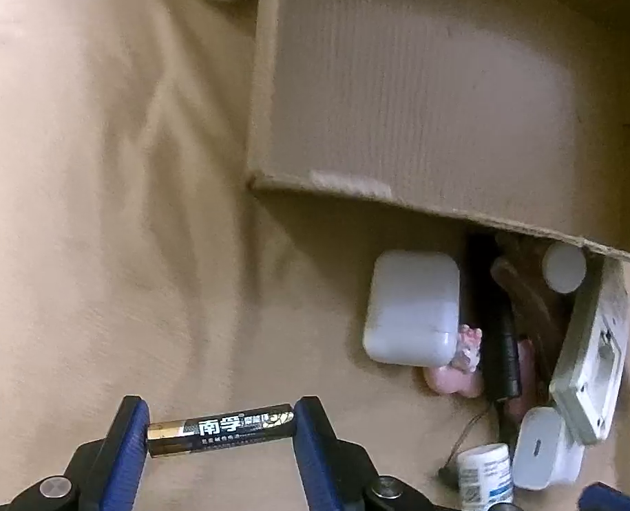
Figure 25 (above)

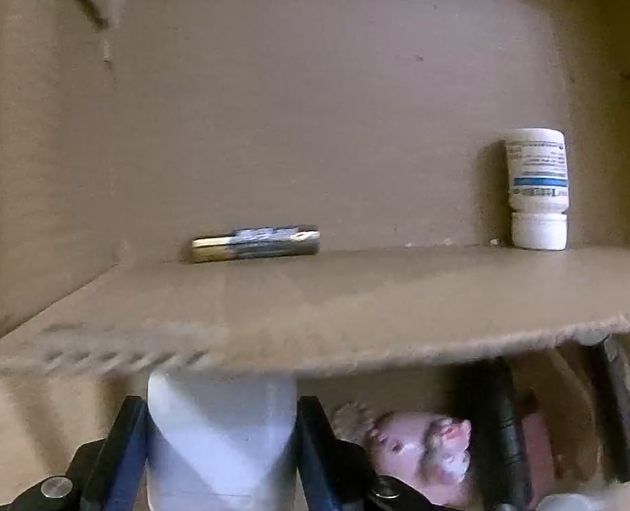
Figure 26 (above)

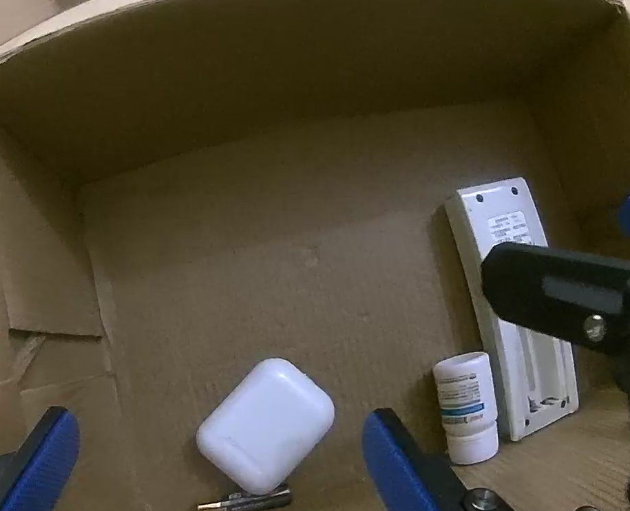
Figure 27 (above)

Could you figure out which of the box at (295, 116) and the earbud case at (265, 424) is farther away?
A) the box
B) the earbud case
A)
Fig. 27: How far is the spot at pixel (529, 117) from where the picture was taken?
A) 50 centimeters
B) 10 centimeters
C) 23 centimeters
C)
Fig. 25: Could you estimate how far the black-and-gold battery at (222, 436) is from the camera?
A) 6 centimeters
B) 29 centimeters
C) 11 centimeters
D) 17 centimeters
C)
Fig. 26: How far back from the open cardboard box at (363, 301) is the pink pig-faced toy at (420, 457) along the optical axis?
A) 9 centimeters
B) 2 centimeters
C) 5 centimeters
C)
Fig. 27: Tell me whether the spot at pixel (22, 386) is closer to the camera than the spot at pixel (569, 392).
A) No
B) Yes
B)
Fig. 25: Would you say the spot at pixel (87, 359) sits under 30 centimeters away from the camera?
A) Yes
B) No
A)
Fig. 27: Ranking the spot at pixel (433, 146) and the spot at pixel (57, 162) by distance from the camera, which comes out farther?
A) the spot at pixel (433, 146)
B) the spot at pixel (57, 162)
A)
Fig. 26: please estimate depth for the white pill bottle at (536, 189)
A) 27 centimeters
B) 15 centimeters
B)
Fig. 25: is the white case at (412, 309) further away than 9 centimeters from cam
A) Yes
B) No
A)
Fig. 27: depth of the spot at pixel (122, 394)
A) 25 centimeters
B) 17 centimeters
B)
